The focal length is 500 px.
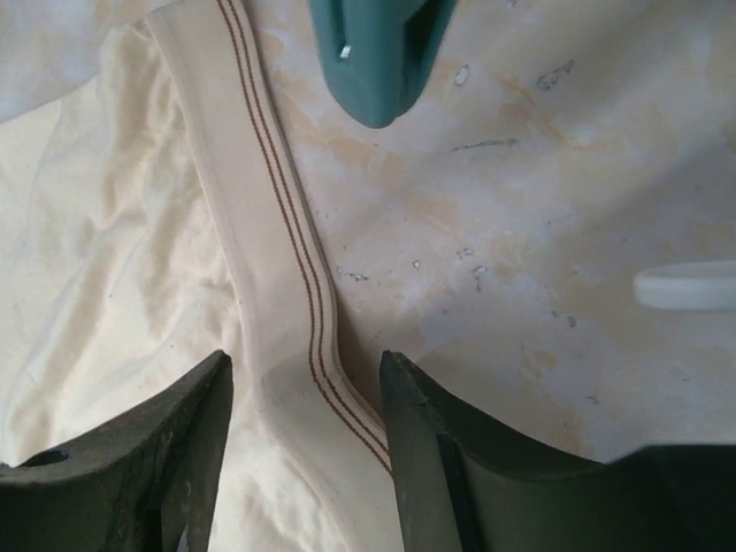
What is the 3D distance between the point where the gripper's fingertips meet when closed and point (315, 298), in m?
0.024

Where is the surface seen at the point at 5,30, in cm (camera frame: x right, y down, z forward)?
(-17.1, -11.6, 21.8)

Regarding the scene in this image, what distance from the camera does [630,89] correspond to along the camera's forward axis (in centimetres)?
13.5

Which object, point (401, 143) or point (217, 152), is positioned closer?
point (401, 143)

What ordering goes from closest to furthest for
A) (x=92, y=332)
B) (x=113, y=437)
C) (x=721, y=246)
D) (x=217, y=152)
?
(x=113, y=437), (x=721, y=246), (x=217, y=152), (x=92, y=332)

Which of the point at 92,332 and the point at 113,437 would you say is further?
the point at 92,332

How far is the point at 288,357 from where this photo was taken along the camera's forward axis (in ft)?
0.561

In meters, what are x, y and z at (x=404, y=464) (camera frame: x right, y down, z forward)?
(0.008, 0.042, 0.112)

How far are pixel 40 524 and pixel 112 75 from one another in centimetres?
19.8

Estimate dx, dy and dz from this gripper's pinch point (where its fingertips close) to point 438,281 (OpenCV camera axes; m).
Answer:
(0.038, -0.020, 0.007)

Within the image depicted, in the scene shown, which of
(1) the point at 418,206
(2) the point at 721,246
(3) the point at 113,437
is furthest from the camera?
(1) the point at 418,206

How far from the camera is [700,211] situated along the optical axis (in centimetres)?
13.1

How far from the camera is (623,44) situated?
0.135m

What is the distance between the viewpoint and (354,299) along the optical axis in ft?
0.541

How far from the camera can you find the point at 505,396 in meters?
0.150

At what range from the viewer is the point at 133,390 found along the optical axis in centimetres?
19.7

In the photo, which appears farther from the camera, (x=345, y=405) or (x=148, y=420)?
(x=345, y=405)

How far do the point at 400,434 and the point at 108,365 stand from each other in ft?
0.481

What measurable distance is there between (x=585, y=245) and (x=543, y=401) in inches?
1.80

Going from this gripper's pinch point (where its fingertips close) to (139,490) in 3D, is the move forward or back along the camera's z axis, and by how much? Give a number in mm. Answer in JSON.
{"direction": "back", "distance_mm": 84}

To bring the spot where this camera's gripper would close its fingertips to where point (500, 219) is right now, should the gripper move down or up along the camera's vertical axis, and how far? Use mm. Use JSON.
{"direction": "up", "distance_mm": 38}

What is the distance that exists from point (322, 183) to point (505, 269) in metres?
0.065

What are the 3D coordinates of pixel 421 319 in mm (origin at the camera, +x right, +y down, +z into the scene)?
(16, 13, 157)

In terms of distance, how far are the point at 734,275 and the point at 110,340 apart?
8.40 inches

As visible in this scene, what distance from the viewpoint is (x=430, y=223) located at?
0.507 ft

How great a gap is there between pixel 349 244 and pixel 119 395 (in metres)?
0.121

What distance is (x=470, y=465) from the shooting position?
0.066m
